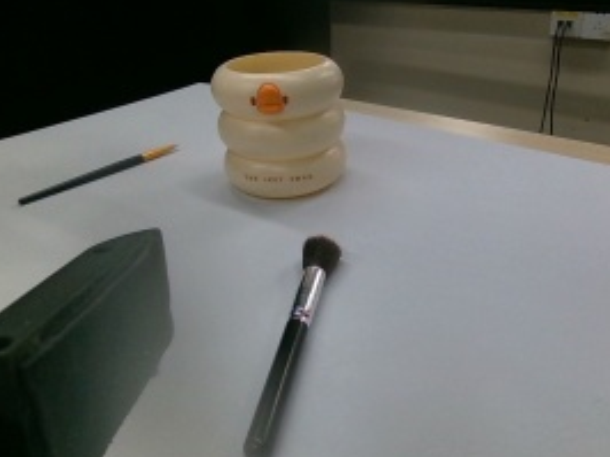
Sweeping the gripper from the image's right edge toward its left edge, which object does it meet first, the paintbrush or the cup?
The cup

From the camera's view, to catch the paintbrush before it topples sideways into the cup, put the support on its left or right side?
Right

